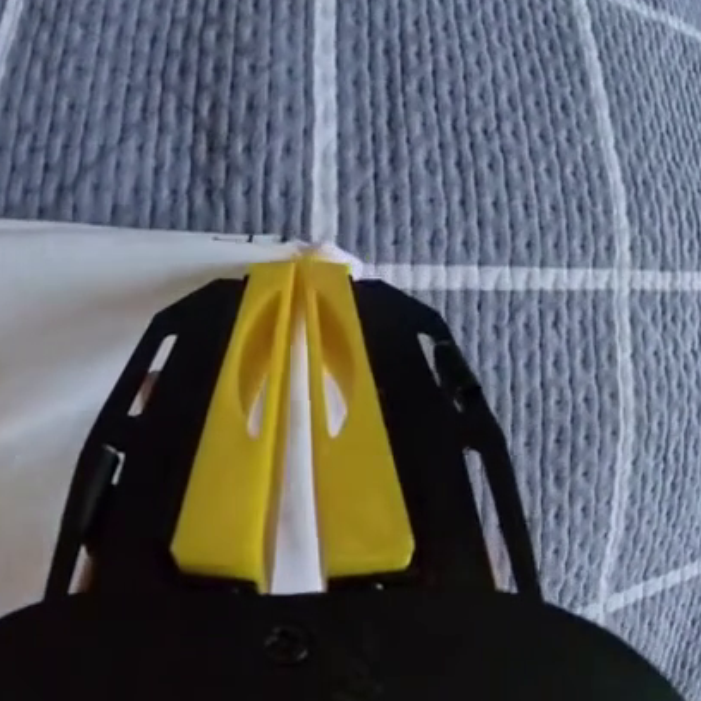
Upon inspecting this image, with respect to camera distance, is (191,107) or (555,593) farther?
(555,593)

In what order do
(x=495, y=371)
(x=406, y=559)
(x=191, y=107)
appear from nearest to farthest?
(x=406, y=559)
(x=191, y=107)
(x=495, y=371)

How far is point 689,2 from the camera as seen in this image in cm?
25.3

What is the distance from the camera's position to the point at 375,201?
0.199 metres

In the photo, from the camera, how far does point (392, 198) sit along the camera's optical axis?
7.88 inches

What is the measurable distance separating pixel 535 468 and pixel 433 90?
0.185 meters

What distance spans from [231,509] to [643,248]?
253 mm

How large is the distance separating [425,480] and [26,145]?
20.1 centimetres

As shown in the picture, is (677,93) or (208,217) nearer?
(208,217)

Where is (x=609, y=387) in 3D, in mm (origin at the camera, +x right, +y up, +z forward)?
(131, -22, 228)

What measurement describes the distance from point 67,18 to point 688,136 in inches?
14.13

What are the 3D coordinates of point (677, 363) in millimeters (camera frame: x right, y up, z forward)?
(186, -13, 241)

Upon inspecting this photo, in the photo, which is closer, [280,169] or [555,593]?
[280,169]

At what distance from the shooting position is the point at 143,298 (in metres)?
0.174

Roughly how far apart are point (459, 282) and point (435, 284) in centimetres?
1.2

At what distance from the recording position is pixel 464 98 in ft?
0.680

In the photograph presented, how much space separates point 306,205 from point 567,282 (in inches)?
5.17

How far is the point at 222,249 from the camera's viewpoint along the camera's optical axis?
18.1 centimetres

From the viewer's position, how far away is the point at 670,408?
0.788 ft

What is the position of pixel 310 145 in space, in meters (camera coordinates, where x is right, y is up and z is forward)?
(-0.017, 0.086, 0.191)

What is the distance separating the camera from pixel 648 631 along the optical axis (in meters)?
0.248

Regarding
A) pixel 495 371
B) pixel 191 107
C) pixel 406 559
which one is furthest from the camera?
pixel 495 371

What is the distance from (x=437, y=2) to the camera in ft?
0.669
